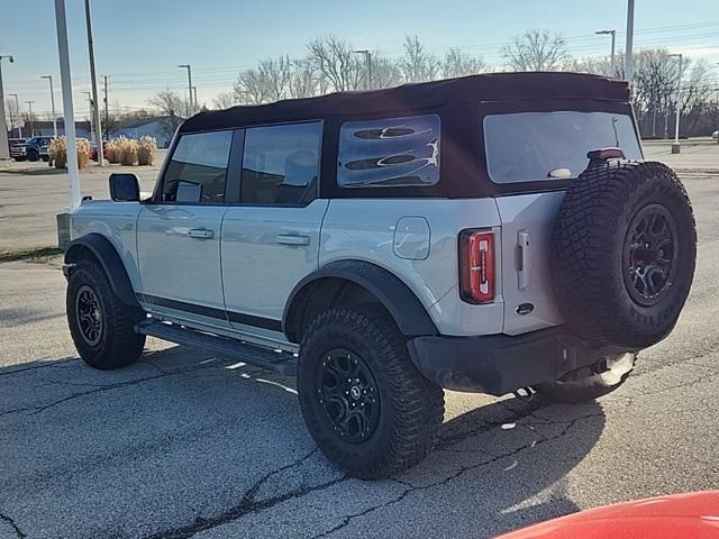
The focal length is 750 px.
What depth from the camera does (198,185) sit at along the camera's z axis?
204 inches

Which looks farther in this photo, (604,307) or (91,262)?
(91,262)

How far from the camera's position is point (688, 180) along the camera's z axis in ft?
81.0

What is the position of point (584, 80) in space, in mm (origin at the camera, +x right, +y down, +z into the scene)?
(1241, -1043, 4129)

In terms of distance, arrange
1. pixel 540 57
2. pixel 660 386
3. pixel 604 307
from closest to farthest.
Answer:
1. pixel 604 307
2. pixel 660 386
3. pixel 540 57

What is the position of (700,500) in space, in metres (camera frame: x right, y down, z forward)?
(0.96, 0.65, 2.10)

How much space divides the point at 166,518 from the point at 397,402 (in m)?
1.21

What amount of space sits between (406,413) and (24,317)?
222 inches

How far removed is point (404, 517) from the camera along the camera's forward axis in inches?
135

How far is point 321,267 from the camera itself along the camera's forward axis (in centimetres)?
405

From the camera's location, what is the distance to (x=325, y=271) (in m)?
3.97

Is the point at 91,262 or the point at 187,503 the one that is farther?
the point at 91,262

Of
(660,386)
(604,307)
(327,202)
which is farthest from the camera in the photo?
(660,386)

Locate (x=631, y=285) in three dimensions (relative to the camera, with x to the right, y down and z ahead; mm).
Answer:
(1279, 76, 3518)

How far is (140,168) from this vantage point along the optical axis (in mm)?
40312

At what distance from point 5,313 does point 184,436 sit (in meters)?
4.44

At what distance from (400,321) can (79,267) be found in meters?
3.50

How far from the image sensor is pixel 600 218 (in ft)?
11.1

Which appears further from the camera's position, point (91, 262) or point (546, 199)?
point (91, 262)

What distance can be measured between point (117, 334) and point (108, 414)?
1010 millimetres

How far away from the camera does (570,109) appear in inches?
160

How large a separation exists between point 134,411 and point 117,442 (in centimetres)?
56

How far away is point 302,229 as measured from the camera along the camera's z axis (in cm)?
420
